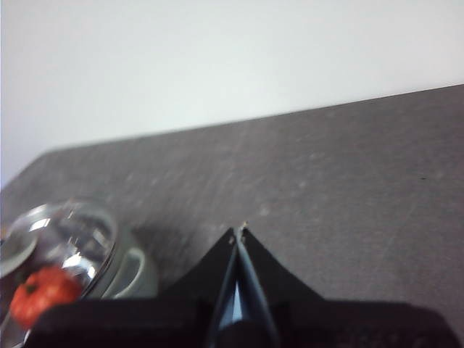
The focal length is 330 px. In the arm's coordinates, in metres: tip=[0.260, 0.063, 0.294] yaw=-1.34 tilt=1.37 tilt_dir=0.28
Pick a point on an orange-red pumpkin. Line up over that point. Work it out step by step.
Orange-red pumpkin: at (43, 293)
Spot straight below the gripper: below the picture
Gap right in the picture ≈ -0.282 m
Gap up in the picture ≈ 0.152 m
Picture right, in the arm's axes = (cos(yaw), sin(yaw)) = (cos(-1.34), sin(-1.34)) = (0.229, -0.973)
Picture up, in the arm's axes = (-sin(yaw), cos(yaw)) = (0.973, 0.229)
Move = gap right · picture right + gap up · picture up = -0.282 · (0.229, -0.973) + 0.152 · (0.973, 0.229) = (0.083, 0.309) m
Goal = tip + move = (0.260, 0.063) + (0.083, 0.309) = (0.343, 0.372) m
Length of the move = √(0.083² + 0.309²) = 0.320 m
Lined up before the move (within 0.02 m)? 0.320 ≥ 0.02, so no
